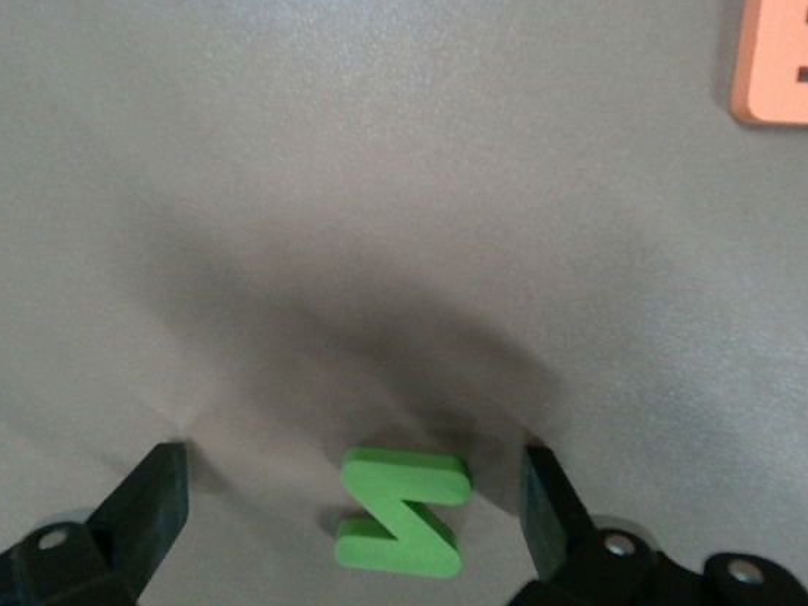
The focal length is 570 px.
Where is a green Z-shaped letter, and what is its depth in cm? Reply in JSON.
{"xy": [404, 539], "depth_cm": 14.1}
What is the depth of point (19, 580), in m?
0.10
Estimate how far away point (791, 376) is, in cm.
13.6
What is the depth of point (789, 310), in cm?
13.3
